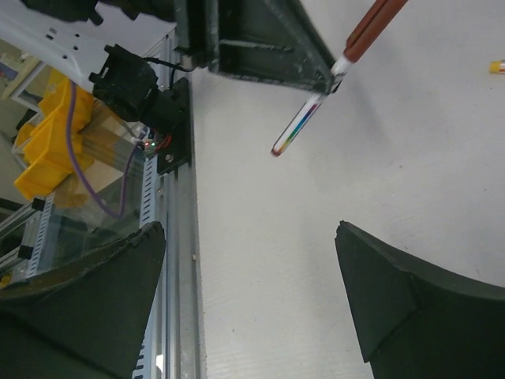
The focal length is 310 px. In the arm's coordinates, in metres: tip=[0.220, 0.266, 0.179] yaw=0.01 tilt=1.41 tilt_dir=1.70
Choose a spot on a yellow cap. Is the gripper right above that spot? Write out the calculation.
Yellow cap: pixel (493, 67)
Spot straight below the gripper: (355, 284)
Error right in the image ≈ 0.151 m
Error up in the image ≈ 0.170 m
Image right, in the arm's axes = (cos(yaw), sin(yaw)) = (cos(0.01), sin(0.01)) = (1.000, 0.010)
Image up, in the arm's axes = (-sin(yaw), cos(yaw)) = (-0.010, 1.000)
Move = error right · image right + error up · image up = 0.151 · (1.000, 0.010) + 0.170 · (-0.010, 1.000) = (0.149, 0.172) m
Target = tip + move = (0.220, 0.266) + (0.149, 0.172) = (0.369, 0.438) m
Length of the move = √(0.149² + 0.172²) = 0.228 m
Lined up (within 0.02 m)? 0.228 ≥ 0.02, so no
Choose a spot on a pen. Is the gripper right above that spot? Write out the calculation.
Pen: pixel (383, 11)
Spot straight below the gripper: (355, 284)
Error right in the image ≈ 0.082 m
Error up in the image ≈ 0.107 m
Image right, in the arm's axes = (cos(yaw), sin(yaw)) = (cos(0.01), sin(0.01)) = (1.000, 0.010)
Image up, in the arm's axes = (-sin(yaw), cos(yaw)) = (-0.010, 1.000)
Move = error right · image right + error up · image up = 0.082 · (1.000, 0.010) + 0.107 · (-0.010, 1.000) = (0.081, 0.108) m
Target = tip + move = (0.220, 0.266) + (0.081, 0.108) = (0.301, 0.374) m
Length of the move = √(0.081² + 0.108²) = 0.135 m
Lined up (within 0.02 m)? 0.135 ≥ 0.02, so no
